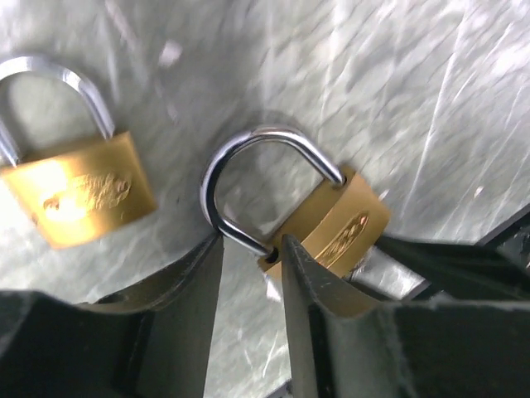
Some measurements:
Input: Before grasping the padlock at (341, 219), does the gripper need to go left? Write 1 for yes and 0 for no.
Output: 0
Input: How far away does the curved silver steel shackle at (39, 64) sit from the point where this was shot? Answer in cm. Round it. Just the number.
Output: 9
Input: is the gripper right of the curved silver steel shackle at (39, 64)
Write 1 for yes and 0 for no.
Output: 1
